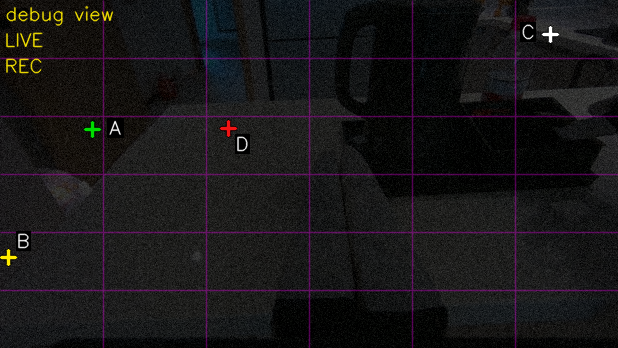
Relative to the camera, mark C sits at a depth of 1.46 m.
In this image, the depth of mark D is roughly 0.68 m.
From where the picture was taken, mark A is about 2.13 m away.
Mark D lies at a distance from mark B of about 1.43 m.
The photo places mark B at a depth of 1.38 m.
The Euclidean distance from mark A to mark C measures 2.73 m.
